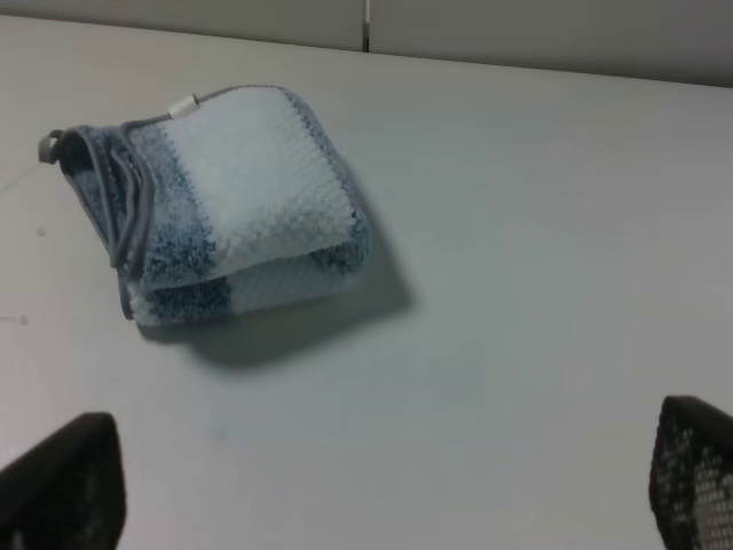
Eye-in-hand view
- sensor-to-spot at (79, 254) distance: 500 mm.
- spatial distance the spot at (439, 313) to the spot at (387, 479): 126 mm.
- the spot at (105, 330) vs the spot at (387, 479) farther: The spot at (105, 330).
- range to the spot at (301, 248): 423 mm.
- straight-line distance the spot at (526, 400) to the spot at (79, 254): 326 mm.
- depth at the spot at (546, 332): 461 mm.
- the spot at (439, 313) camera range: 470 mm.
